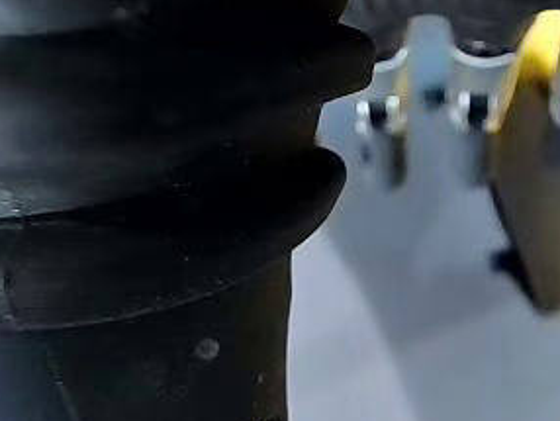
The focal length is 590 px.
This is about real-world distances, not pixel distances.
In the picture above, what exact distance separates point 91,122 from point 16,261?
0.56 inches

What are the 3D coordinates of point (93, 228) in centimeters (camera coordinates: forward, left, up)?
(5.6, 1.6, -0.2)

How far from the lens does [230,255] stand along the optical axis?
5.9cm

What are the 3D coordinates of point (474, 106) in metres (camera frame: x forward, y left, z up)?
(0.169, -0.056, 0.030)

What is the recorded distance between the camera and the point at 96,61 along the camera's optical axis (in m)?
0.051

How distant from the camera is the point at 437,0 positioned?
4.13 inches

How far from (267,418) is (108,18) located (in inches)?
1.94

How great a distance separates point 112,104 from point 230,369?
0.033 m

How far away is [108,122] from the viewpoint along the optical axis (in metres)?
0.051

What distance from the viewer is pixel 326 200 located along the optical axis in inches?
2.71

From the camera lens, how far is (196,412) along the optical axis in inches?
2.73

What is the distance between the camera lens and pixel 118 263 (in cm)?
5.5

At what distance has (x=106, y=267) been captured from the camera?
0.055 metres

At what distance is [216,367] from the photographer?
0.223 ft

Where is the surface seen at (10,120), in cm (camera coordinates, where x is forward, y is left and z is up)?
(5.0, 2.0, 0.7)
